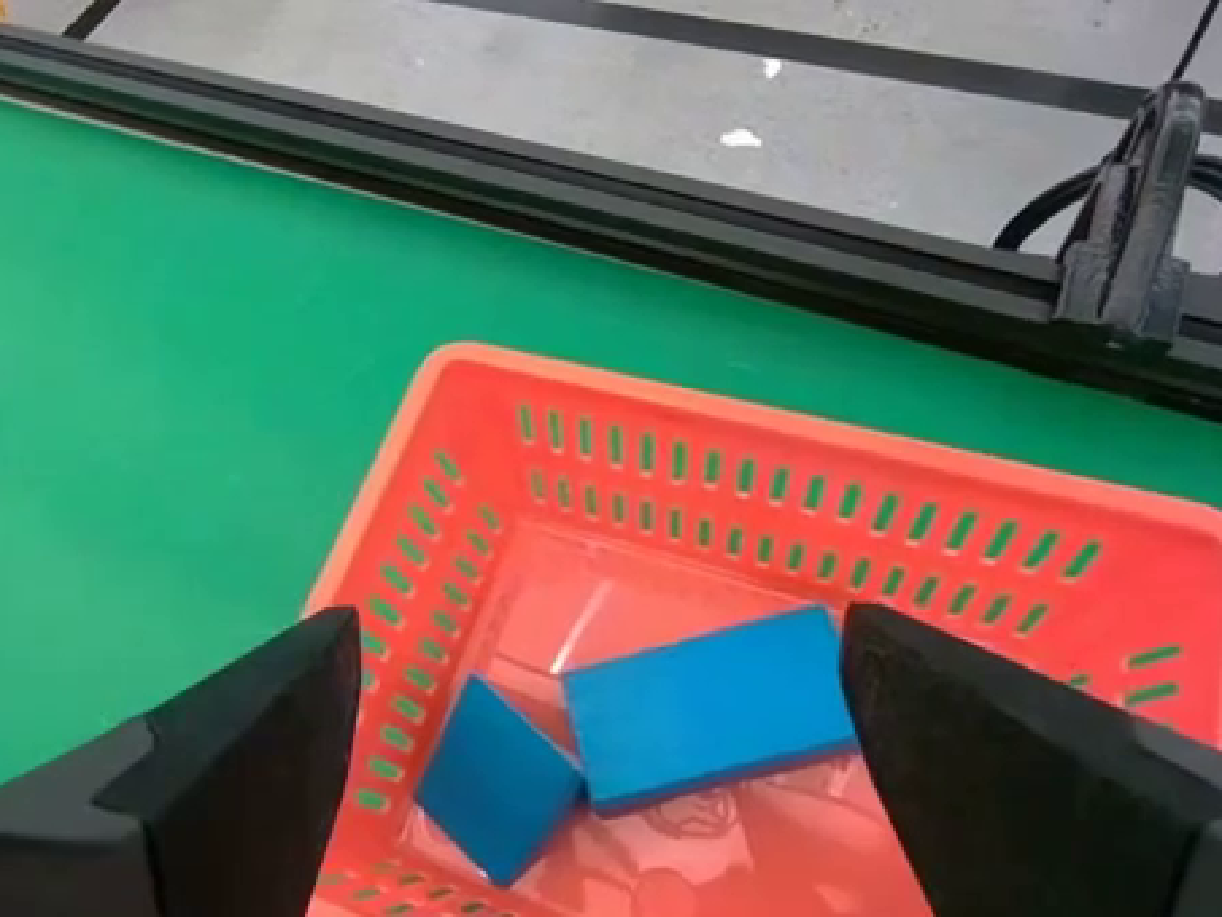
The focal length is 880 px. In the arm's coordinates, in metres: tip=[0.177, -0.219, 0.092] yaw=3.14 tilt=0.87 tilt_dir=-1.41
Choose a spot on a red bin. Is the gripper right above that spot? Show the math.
Red bin: pixel (834, 513)
Spot straight below the gripper: (639, 765)
Error right in the image ≈ 0.043 m
Error up in the image ≈ 0.042 m
Image right, in the arm's axes = (cos(yaw), sin(yaw)) = (cos(3.14), sin(3.14)) = (-1.000, 0.002)
Image up, in the arm's axes = (-sin(yaw), cos(yaw)) = (-0.002, -1.000)
Move = error right × image right + error up × image up = 0.043 × (-1.000, 0.002) + 0.042 × (-0.002, -1.000) = (-0.043, -0.042) m
Goal = tip + move = (0.177, -0.219) + (-0.043, -0.042) = (0.134, -0.261) m
Length of the move = √((-0.043)² + (-0.042)²) = 0.060 m
Lined up (within 0.02 m)? 0.060 ≥ 0.02, so no
